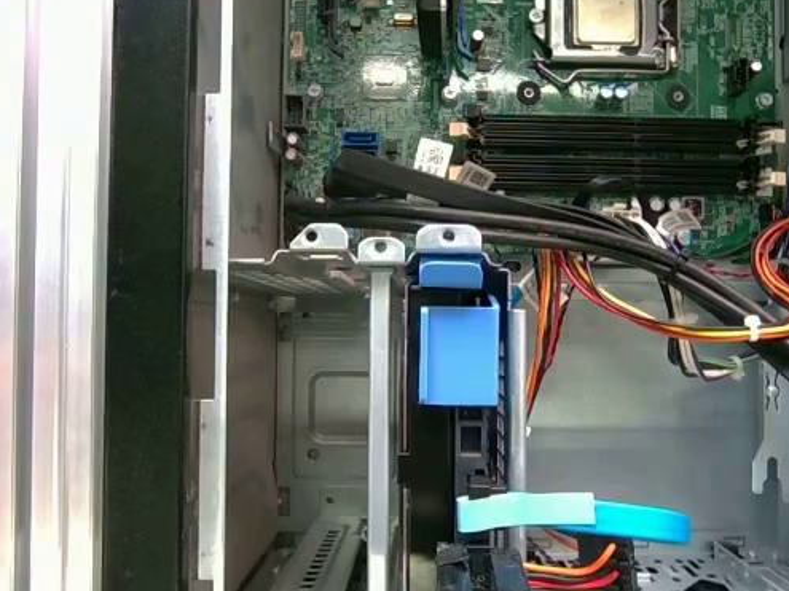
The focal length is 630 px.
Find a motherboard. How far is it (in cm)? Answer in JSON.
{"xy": [590, 66], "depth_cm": 31.1}
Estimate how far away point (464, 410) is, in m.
0.17
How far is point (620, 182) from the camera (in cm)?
30.0
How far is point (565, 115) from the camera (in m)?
0.31
